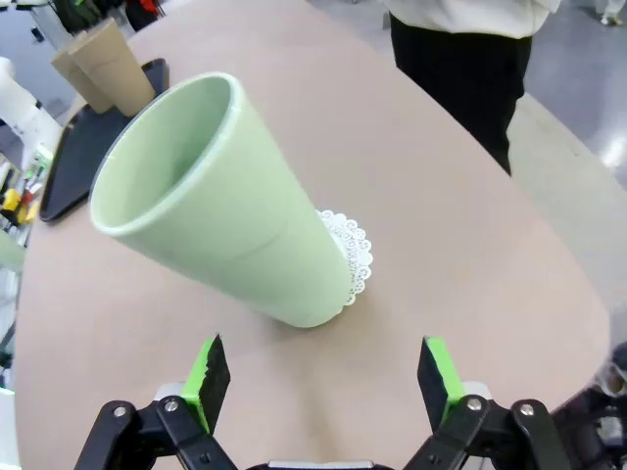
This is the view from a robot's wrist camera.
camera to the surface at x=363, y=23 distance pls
The depth is 214.6 cm.
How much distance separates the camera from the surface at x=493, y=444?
It's about 8.6 cm away.
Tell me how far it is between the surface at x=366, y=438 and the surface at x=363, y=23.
Close to 259.8 cm.
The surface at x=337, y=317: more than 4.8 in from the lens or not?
yes
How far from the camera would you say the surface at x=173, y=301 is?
Around 29.6 cm.
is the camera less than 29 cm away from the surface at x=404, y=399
yes
